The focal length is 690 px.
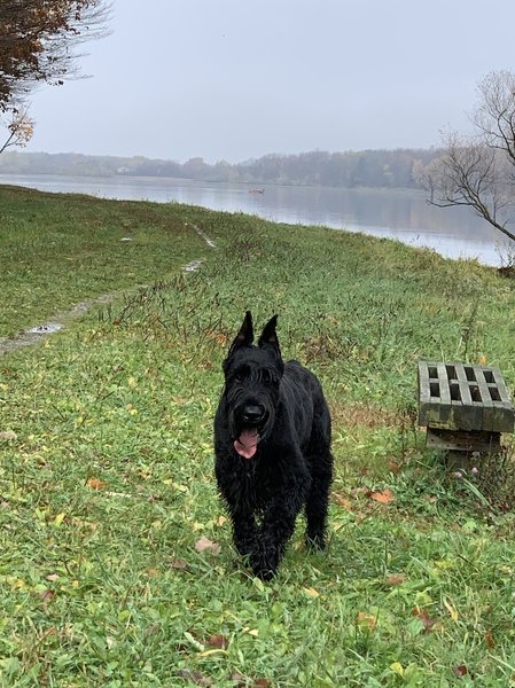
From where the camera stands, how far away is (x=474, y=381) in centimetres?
704

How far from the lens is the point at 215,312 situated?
12.4 meters

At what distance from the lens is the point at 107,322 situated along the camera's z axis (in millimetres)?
11219

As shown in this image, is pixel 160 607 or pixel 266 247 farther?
pixel 266 247

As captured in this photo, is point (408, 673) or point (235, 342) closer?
point (408, 673)

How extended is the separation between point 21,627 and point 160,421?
403cm

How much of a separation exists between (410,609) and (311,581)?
2.18ft

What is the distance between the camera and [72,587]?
3781mm

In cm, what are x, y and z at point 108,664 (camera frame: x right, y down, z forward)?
(-67, 144, 307)

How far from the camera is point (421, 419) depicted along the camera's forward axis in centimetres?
611

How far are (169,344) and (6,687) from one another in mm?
7260

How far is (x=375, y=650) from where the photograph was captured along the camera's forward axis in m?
3.31

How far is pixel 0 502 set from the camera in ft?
16.5

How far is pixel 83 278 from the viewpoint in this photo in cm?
1598

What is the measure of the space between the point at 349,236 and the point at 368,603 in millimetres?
28203

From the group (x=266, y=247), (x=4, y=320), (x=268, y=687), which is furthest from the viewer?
(x=266, y=247)

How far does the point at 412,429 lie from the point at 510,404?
1445 mm

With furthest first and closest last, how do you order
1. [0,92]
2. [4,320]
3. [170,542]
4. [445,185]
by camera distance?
[445,185]
[0,92]
[4,320]
[170,542]

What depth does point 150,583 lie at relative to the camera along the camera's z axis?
3.87m

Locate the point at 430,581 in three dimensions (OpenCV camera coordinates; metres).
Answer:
(1.03, 1.42, 4.09)

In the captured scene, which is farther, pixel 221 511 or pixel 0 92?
pixel 0 92

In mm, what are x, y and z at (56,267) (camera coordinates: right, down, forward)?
(-4936, -1876, 16859)

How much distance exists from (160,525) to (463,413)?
2859 millimetres
